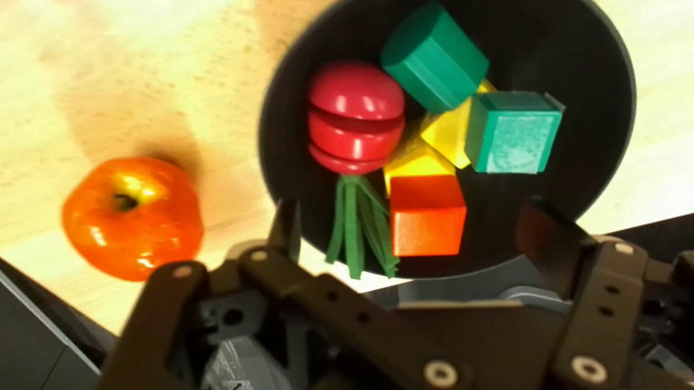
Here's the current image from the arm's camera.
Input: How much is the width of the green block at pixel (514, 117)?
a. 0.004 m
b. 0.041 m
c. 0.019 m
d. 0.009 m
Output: b
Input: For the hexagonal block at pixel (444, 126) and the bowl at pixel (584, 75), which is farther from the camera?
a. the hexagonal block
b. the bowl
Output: a
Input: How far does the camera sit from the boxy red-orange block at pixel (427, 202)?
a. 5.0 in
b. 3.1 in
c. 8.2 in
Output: c
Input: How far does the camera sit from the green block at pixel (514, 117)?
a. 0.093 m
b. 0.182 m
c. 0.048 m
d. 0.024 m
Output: b
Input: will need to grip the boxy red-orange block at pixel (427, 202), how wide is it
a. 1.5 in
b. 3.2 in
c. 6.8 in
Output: a
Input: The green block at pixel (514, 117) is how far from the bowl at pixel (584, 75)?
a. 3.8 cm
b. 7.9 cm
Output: a
